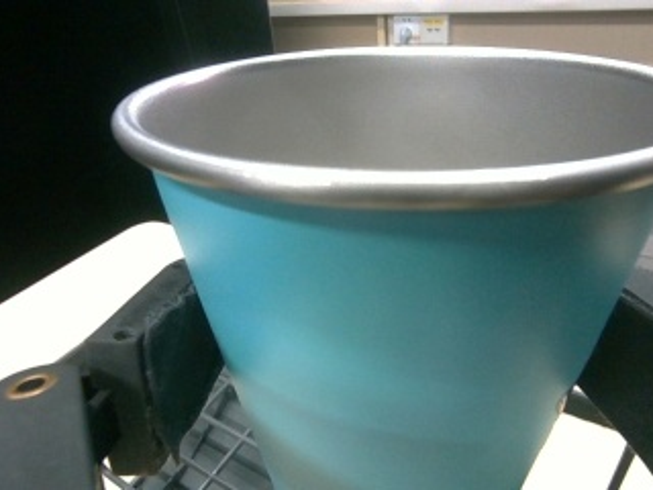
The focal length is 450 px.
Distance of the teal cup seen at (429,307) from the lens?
~4.8 centimeters
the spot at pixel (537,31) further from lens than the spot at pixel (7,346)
Yes
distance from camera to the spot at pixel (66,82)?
~71.8 centimeters
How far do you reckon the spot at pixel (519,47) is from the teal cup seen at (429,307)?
~136.8 centimeters
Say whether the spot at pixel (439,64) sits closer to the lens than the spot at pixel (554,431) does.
Yes
